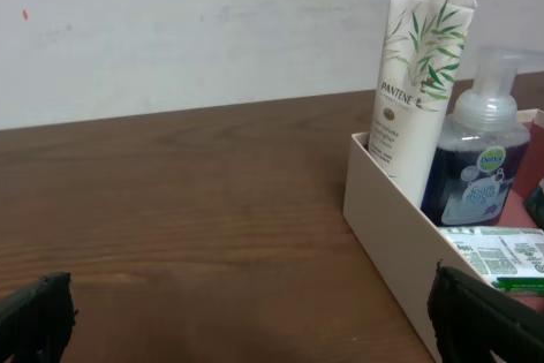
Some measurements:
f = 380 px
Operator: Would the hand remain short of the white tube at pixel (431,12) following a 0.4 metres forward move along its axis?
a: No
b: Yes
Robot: a
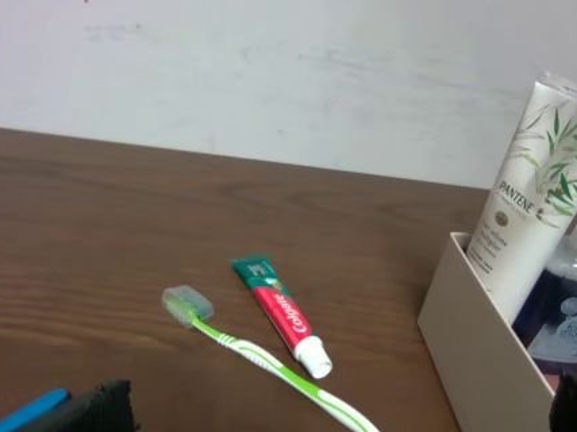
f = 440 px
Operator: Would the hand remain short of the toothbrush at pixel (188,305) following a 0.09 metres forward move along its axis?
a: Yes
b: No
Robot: a
